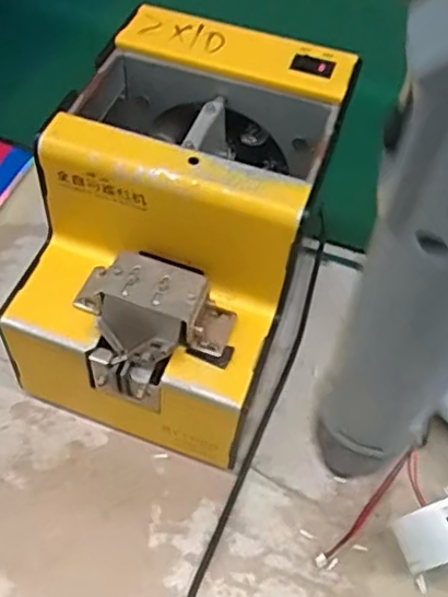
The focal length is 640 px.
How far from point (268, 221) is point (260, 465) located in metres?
0.145

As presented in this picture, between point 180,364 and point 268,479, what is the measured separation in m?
0.094

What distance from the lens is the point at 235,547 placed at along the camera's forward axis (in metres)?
0.323

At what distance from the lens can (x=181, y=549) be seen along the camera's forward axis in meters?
0.321

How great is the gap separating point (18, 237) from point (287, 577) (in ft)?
0.881

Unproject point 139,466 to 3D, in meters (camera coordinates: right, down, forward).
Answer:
(-0.045, 0.088, 0.342)

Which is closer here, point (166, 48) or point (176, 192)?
point (176, 192)

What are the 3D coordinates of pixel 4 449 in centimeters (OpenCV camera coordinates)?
(-11.7, 8.1, 34.2)

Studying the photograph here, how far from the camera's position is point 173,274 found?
11.43 inches

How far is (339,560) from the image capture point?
325 mm

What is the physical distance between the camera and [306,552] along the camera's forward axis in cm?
32.6

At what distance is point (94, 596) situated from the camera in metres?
0.305

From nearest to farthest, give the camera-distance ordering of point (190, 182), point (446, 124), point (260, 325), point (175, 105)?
point (446, 124), point (190, 182), point (260, 325), point (175, 105)

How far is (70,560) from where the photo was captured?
0.313 m

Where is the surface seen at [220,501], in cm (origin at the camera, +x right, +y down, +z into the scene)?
(-0.2, 10.3, 33.5)

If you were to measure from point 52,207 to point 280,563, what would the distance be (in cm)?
20.5

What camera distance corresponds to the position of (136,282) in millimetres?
287

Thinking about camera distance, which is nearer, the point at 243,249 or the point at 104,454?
the point at 243,249

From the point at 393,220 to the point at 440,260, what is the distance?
11 mm

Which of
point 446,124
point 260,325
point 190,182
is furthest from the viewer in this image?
point 260,325

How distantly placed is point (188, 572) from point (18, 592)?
0.080m

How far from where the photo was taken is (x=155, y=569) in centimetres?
31.5
